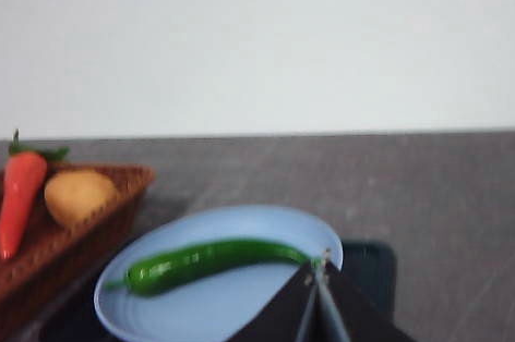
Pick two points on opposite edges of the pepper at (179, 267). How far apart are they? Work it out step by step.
Physical span ≈ 15.0 cm
Edges: (106, 283), (288, 246)
Span in pixels = √((288 − 106)² + (283 − 246)²) = 186 px
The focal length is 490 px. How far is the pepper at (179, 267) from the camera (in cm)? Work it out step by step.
Depth = focal length × physical span ÷ span in pixels = 490 × 15.0 ÷ 186 = 39.5 cm
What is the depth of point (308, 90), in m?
0.759
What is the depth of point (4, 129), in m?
0.877
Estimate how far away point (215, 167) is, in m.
0.692
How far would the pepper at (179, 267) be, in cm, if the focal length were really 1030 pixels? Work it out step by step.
Depth = focal length × physical span ÷ span in pixels = 1030 × 15.0 ÷ 186 = 83.1 cm
